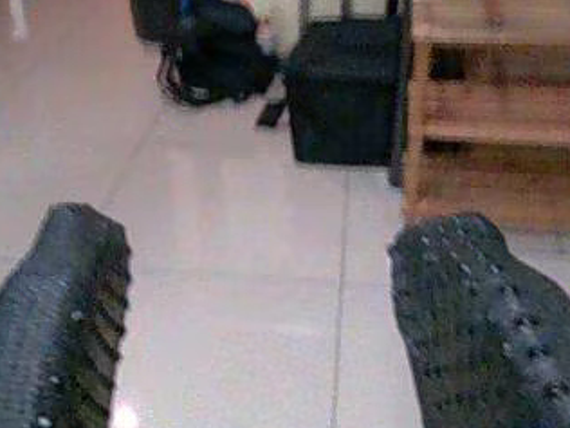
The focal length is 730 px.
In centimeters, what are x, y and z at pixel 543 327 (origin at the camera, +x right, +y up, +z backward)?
(2.5, -1.1, -7.4)

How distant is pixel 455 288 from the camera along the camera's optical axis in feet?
0.28

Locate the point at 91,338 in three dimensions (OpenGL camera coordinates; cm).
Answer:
(-1.9, -1.2, -7.1)

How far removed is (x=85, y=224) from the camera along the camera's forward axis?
9.0cm

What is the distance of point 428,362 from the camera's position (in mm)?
91

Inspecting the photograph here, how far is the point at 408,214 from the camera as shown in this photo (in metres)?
1.38

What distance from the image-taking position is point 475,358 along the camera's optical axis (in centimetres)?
7.9

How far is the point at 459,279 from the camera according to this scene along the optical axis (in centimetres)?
8.6

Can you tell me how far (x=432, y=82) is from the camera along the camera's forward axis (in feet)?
4.76

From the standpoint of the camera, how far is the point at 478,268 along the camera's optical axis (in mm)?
85

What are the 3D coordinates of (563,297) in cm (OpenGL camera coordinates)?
(3.0, -0.9, -8.3)

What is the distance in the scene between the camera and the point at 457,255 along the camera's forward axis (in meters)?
0.09
